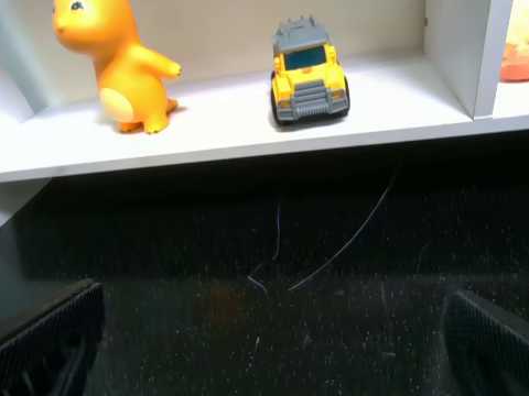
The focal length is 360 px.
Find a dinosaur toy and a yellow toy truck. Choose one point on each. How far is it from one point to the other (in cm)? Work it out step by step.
Dinosaur toy: at (95, 31), depth: about 29.2 cm
Yellow toy truck: at (309, 80), depth: about 27.3 cm
Gap across the image: about 18.0 cm
Depth gap = 29.2 - 27.3 = 1.9 cm
Total distance = sqrt(gap across the image^2 + depth gap^2) = sqrt(18.0^2 + 1.9^2) = 18.1 cm
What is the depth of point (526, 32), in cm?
28.8
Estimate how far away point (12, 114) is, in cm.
48.7
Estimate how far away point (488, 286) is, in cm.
24.7
